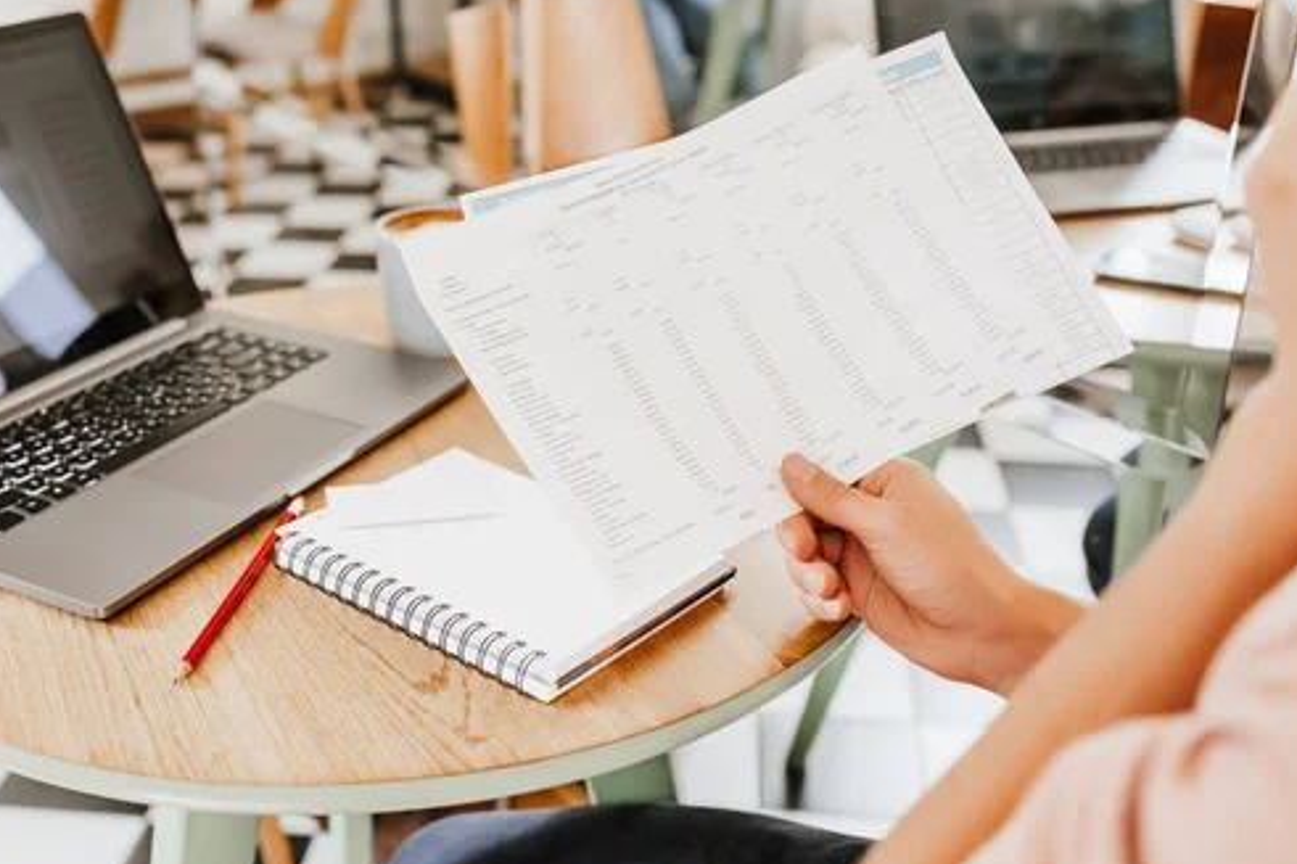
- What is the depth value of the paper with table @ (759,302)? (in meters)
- About 0.950 m.
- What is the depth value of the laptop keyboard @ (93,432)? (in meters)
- About 1.165 m.
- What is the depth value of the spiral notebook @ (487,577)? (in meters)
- About 1.017 m.
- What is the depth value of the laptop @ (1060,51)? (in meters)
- About 1.685 m.
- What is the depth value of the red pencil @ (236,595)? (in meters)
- About 1.021 m.
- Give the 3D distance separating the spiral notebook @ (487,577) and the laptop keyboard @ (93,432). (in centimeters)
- About 27.0 cm.
